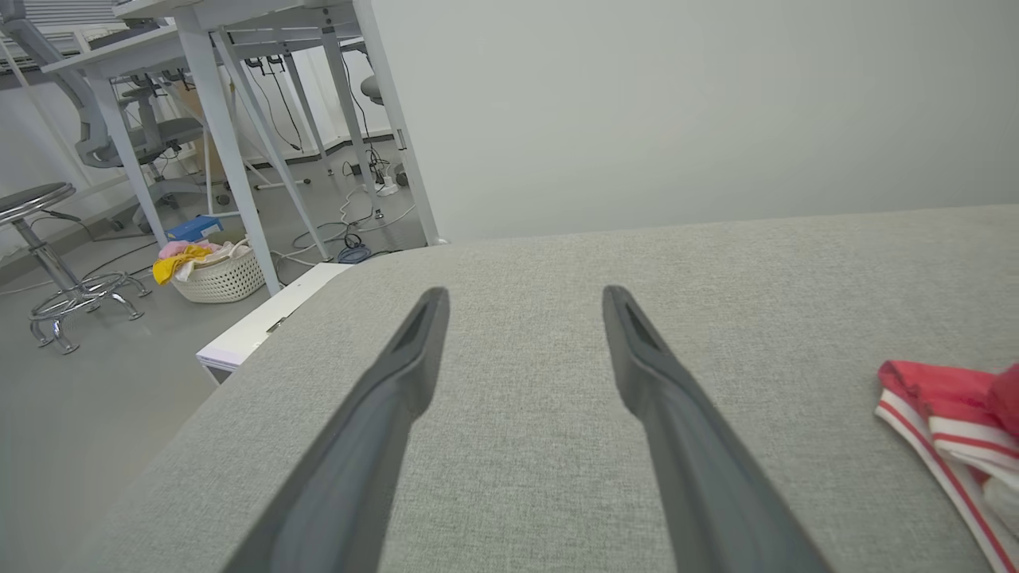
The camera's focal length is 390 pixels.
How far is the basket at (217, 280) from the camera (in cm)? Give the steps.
Physical size ≈ 12.2 cm
Opposite edges: (213, 264), (223, 302)
Apparent size = √((223 − 213)² + (302 − 264)²) = 39 px
Depth = focal length × physical size ÷ apparent size = 390 × 12.2 ÷ 39 = 122.0 cm
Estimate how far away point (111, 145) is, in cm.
177.8
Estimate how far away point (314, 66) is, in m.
2.35
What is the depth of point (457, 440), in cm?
23.2
